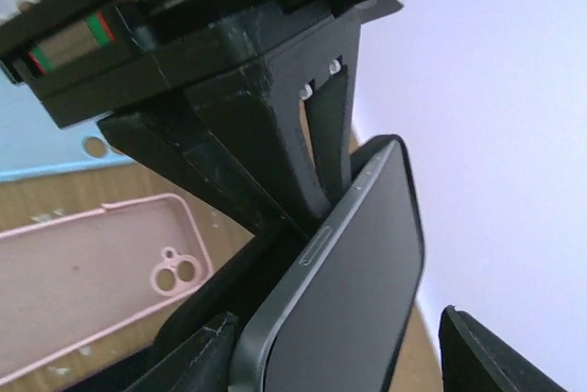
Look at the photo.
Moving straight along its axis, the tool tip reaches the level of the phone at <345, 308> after 18 mm.
